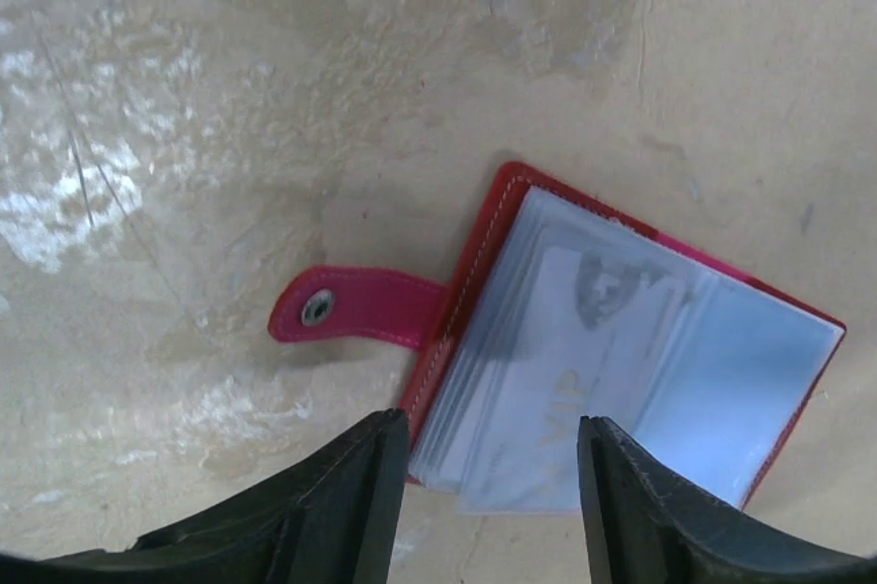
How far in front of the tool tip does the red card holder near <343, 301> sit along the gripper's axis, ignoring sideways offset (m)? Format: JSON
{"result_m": 0.021}
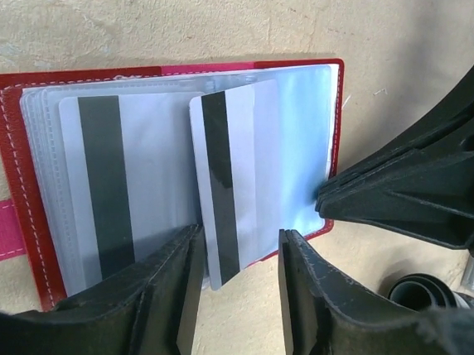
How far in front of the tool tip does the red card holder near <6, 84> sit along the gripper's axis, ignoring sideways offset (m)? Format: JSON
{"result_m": 0.016}
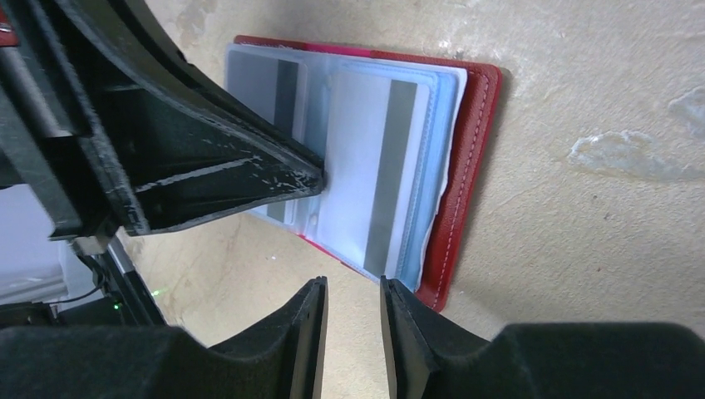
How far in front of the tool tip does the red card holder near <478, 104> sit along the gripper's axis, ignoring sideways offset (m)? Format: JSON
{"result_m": 0.030}
